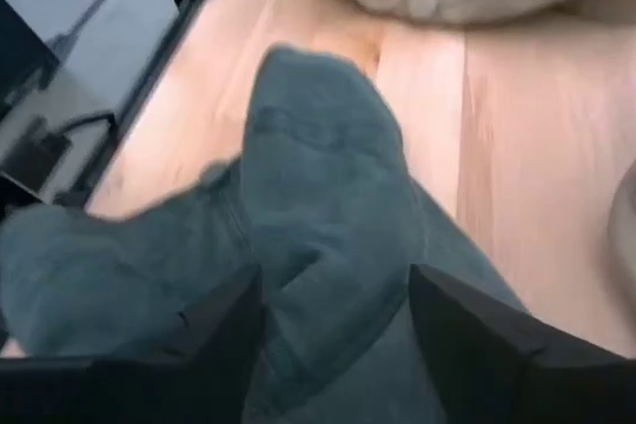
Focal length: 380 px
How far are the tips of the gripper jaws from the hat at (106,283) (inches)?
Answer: Approx. 3.1 in.
